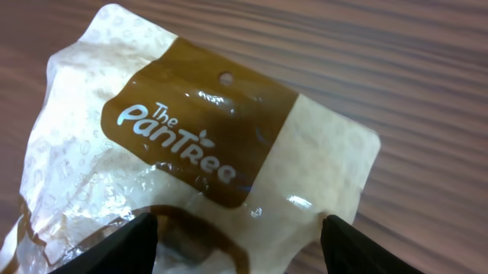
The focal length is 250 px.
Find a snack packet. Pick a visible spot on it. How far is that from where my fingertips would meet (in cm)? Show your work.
Where the fingertips would meet: at (241, 226), depth ≈ 9.5 cm
Snack packet: at (173, 136), depth ≈ 10.5 cm
Ahead = object depth - fingertip depth = 10.5 - 9.5 = 1.0 cm
Right of the fingertips ≈ -2.9 cm
Down from the fingertips ≈ -3.5 cm
Straight-line distance = √(ahead² + right² + down²) = √(1.0² + (-2.9)² + (-3.5)²) = 4.7 cm
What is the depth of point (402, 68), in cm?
12.0
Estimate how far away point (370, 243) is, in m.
0.068
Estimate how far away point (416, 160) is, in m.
0.116
